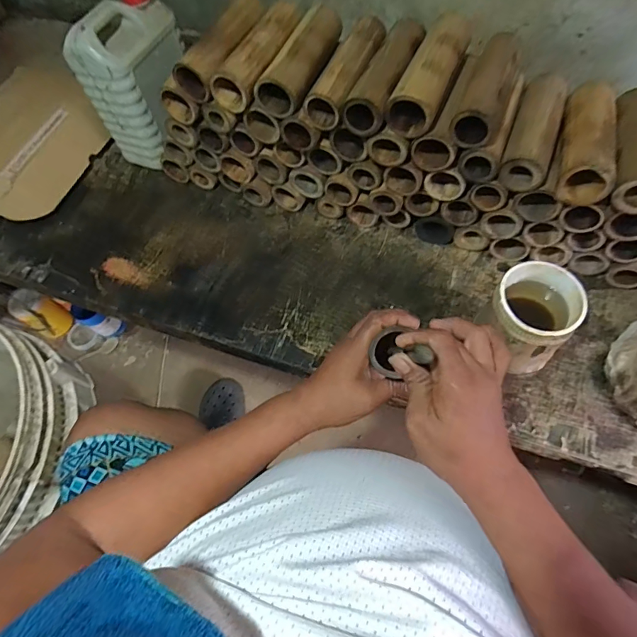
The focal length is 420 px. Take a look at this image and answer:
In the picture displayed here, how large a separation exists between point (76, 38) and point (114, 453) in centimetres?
57.3

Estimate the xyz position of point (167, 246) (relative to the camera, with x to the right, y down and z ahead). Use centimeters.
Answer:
(-25.1, -12.1, 70.6)

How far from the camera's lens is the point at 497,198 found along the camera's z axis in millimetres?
544

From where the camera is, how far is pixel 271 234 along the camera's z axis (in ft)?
2.281

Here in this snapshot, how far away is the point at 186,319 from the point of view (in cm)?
63.1

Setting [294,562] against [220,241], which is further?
[220,241]

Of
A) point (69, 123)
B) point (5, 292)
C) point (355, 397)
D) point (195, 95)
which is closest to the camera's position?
point (355, 397)

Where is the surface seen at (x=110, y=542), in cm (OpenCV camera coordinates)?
(-16.4, 17.6, 34.0)

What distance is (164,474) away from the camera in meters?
0.380

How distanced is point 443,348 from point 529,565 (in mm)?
157

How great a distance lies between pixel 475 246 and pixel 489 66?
24.6 centimetres

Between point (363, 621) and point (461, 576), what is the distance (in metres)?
0.081

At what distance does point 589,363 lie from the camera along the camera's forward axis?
54.9 centimetres

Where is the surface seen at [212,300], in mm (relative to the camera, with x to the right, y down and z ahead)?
(-160, -28, 644)

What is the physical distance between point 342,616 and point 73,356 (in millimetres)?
1243

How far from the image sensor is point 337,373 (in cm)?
41.7

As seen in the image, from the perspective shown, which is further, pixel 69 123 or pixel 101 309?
pixel 69 123

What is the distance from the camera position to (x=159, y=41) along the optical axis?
0.663m

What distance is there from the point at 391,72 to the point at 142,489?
52.4 centimetres

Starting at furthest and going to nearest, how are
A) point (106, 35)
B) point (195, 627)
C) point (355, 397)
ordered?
point (106, 35)
point (355, 397)
point (195, 627)

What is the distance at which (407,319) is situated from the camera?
1.380 feet

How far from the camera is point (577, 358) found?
1.816 ft

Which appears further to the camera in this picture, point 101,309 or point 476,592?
point 101,309
